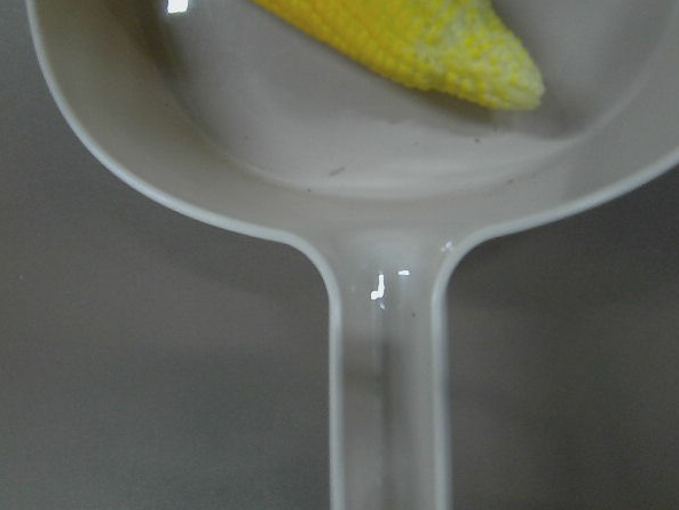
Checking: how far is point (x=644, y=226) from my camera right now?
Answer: Roughly 19.3 cm.
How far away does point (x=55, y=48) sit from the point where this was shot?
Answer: 16.4 cm from the camera.
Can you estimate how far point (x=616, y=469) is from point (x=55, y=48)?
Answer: Somewhere around 25.2 cm.
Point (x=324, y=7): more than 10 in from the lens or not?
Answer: No
